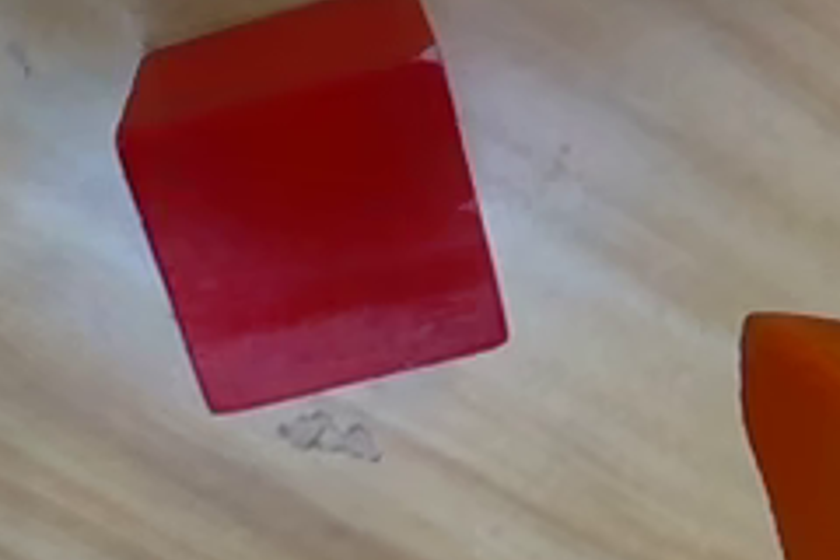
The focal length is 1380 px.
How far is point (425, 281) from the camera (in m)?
0.171
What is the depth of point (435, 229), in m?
0.168
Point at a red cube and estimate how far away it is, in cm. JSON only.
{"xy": [295, 166], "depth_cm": 16.5}
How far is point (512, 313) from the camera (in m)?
0.217
